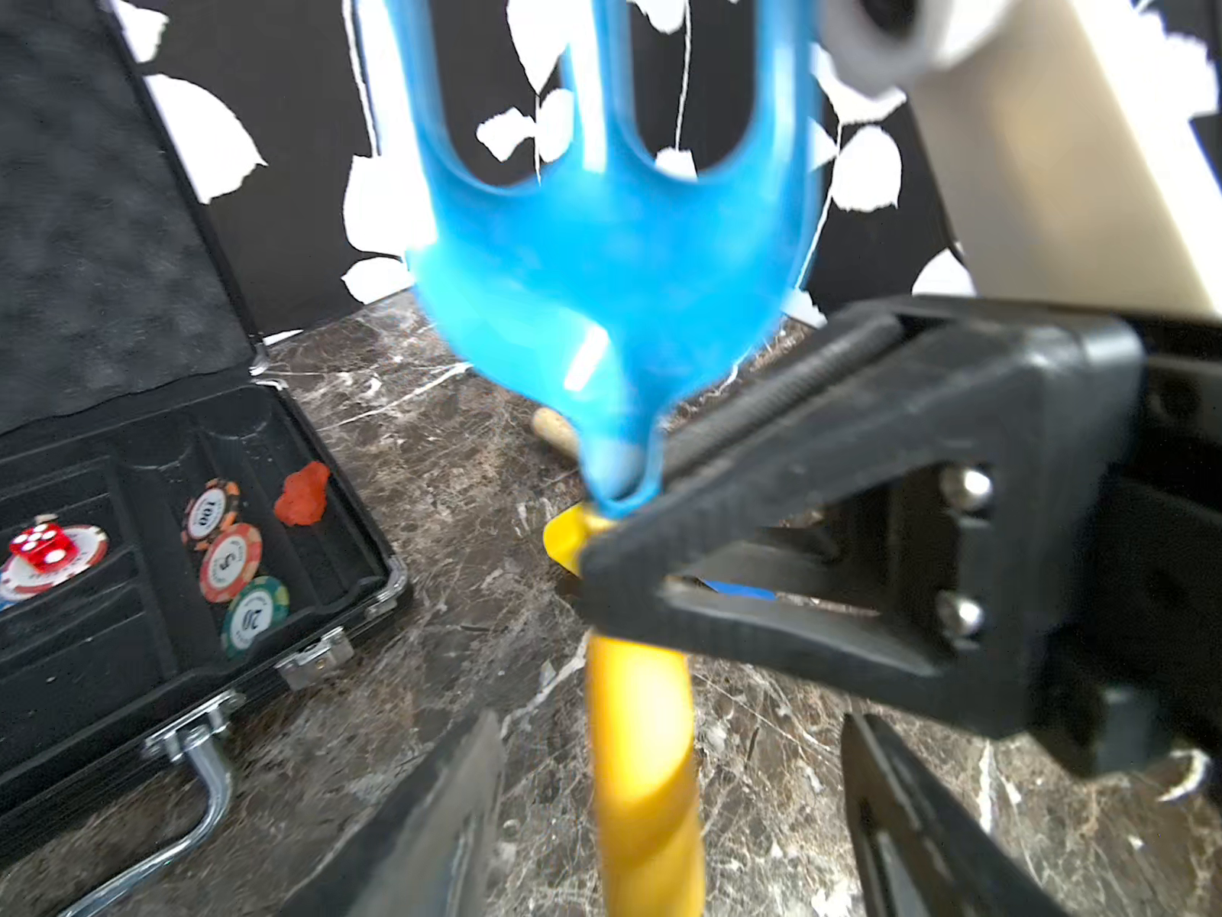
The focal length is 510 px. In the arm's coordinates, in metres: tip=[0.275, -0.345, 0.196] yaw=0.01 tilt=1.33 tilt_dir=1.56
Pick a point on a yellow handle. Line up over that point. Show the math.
Yellow handle: pixel (642, 756)
Spot straight below the gripper: (666, 743)
Offset right in the picture ≈ -0.004 m
Offset up in the picture ≈ -0.002 m
Picture right, in the arm's axes = (cos(yaw), sin(yaw)) = (cos(0.01), sin(0.01)) = (1.000, 0.010)
Picture up, in the arm's axes = (-sin(yaw), cos(yaw)) = (-0.010, 1.000)
Move = offset right × picture right + offset up × picture up = -0.004 × (1.000, 0.010) + (-0.002) × (-0.010, 1.000) = (-0.004, -0.002) m
Target = tip + move = (0.275, -0.345) + (-0.004, -0.002) = (0.271, -0.347) m
Distance to move = √((-0.004)² + (-0.002)²) = 0.004 m
Lined up before the move (within 0.02 m)? 0.004 < 0.02, so yes
